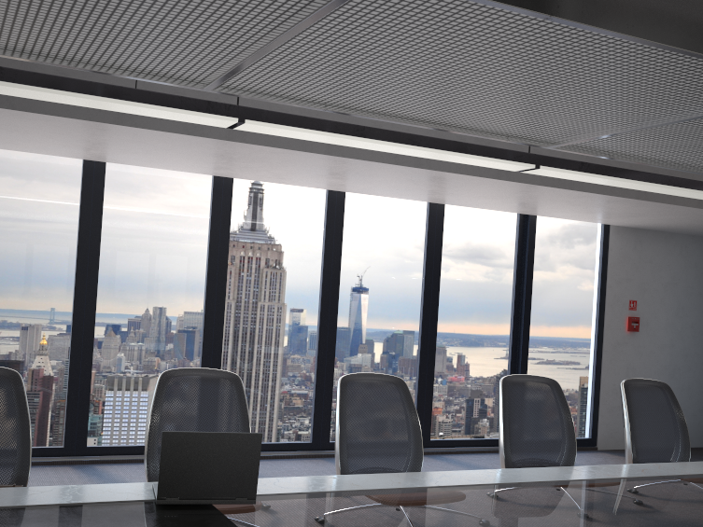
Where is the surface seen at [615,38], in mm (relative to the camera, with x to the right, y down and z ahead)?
(729, -621, 2332)

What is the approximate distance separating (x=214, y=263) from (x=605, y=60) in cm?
537

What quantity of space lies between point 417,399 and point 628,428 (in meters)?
3.72

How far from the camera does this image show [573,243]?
932 cm

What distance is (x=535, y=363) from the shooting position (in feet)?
29.8

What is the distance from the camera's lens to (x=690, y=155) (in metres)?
3.93

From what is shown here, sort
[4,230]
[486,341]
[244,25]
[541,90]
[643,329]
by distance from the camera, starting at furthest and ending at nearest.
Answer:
[643,329]
[486,341]
[4,230]
[541,90]
[244,25]

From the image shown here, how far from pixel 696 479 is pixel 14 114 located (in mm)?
4381

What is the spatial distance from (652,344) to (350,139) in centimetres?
638

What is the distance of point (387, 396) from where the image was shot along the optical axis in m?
4.22

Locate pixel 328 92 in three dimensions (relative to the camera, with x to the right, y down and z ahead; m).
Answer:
(-0.09, -0.64, 3.12)

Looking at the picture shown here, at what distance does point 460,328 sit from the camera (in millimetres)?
8704

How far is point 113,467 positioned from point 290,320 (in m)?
2.10

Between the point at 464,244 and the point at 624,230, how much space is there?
7.02 feet

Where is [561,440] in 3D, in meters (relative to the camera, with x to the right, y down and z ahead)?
(1.19, 1.01, 4.72)

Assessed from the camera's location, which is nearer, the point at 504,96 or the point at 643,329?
the point at 504,96

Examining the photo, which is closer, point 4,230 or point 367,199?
point 4,230

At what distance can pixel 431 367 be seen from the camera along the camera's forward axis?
853 centimetres

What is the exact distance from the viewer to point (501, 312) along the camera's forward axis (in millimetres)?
8949

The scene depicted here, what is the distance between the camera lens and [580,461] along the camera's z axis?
8.64 meters

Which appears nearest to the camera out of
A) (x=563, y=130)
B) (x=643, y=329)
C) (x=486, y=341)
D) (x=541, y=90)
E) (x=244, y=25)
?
(x=244, y=25)

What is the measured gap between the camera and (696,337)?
399 inches

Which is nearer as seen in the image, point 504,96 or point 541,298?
point 504,96
